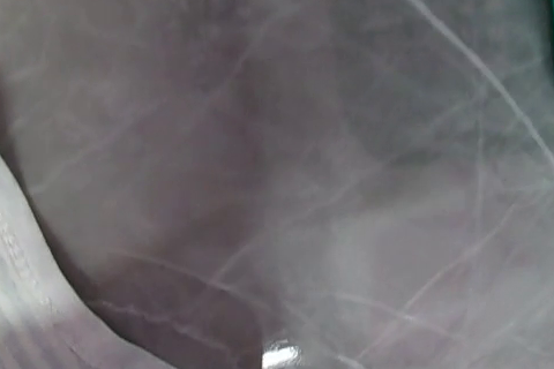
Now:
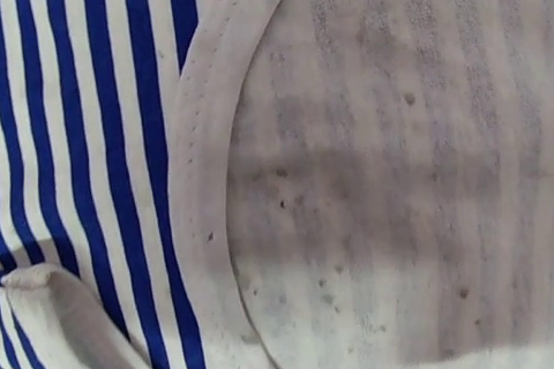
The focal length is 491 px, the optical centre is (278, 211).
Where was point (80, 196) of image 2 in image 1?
out of view
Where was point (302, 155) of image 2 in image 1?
out of view
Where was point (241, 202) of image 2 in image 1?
out of view
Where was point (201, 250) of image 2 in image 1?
out of view
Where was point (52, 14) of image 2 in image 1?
out of view
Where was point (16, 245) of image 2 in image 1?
out of view
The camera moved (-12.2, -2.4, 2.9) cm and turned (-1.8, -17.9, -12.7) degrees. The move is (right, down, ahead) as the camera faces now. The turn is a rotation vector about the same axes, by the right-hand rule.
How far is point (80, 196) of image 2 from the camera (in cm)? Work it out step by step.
Same point in image 1: out of view, so can't triangulate
Depth ≈ 10.4 cm
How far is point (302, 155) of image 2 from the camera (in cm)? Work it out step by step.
Same point in image 1: out of view, so can't triangulate
Depth ≈ 9.6 cm
